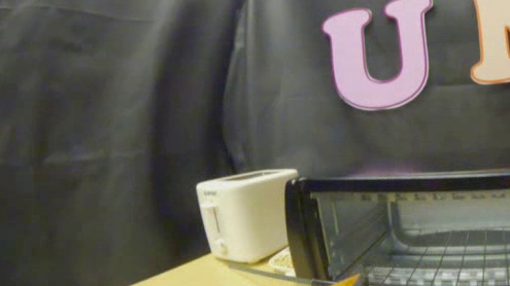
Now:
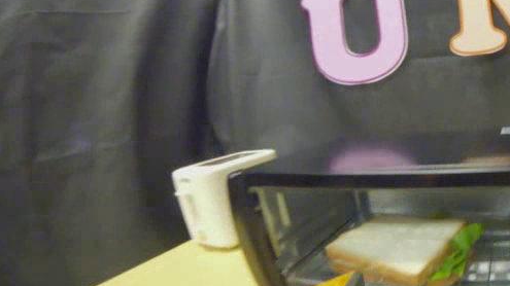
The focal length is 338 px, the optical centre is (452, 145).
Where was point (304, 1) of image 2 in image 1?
[325, 26]
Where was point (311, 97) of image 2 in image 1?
[330, 121]
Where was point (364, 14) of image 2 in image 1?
[385, 42]
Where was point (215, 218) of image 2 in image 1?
[239, 232]
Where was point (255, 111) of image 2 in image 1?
[272, 132]
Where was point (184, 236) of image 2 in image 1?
[204, 249]
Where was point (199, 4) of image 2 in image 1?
[218, 21]
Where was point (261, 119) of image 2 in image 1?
[278, 140]
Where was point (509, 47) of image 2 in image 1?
out of view
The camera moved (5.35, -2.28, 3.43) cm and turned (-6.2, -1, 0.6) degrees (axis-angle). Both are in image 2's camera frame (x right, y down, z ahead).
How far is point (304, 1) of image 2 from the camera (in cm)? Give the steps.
In image 1: (325, 26)
Lens distortion: too large to triangulate
Estimated depth ≈ 74.3 cm
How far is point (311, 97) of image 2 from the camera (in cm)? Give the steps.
In image 1: (330, 121)
Lens distortion: too large to triangulate
Estimated depth ≈ 78.4 cm
